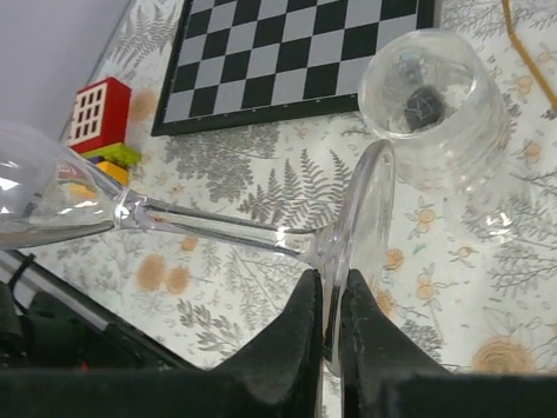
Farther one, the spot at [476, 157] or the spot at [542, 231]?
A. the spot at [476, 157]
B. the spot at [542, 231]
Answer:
B. the spot at [542, 231]
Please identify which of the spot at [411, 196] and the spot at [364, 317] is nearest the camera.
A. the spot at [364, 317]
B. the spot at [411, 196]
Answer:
A. the spot at [364, 317]
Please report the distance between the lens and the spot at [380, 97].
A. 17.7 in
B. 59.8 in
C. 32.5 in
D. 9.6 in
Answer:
D. 9.6 in
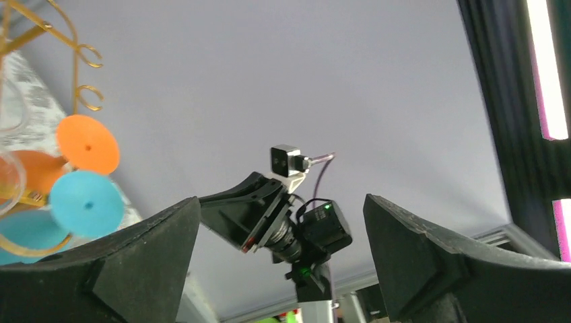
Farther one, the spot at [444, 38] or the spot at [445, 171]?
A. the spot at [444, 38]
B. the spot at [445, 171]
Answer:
B. the spot at [445, 171]
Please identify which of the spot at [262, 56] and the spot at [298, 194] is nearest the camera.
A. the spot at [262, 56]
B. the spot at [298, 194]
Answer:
A. the spot at [262, 56]
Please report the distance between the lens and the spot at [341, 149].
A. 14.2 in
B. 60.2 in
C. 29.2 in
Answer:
C. 29.2 in
